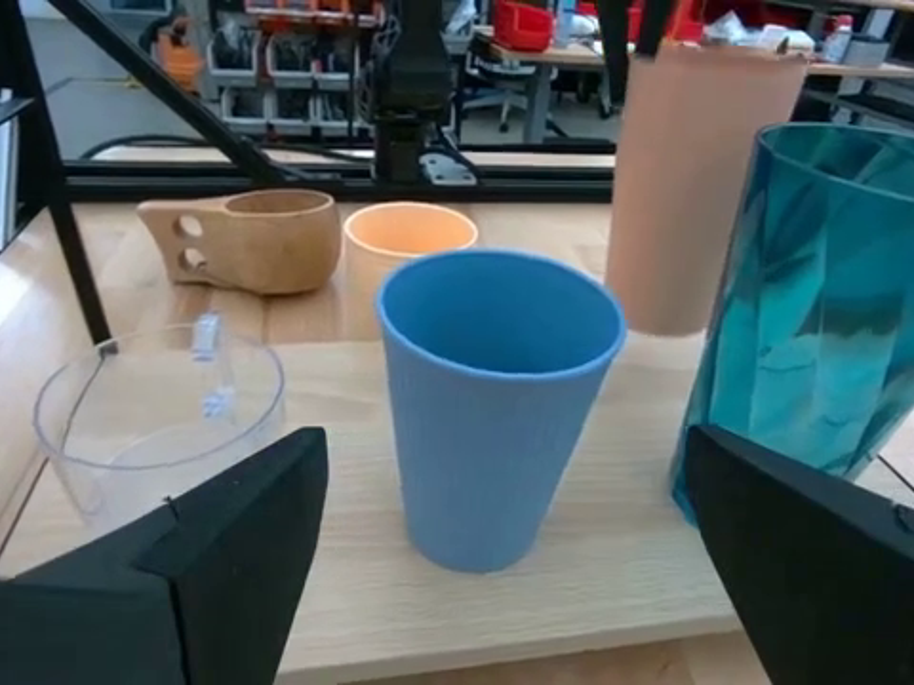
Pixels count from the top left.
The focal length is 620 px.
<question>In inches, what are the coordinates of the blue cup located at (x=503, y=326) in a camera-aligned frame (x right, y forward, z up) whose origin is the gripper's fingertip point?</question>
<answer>(0.5, 5.4, 1.0)</answer>
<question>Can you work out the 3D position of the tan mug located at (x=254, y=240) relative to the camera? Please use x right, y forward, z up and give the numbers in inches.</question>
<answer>(-5.6, 17.9, 3.0)</answer>
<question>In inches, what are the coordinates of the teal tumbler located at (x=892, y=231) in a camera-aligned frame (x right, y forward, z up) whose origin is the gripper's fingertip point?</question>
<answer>(4.5, 2.4, 2.0)</answer>
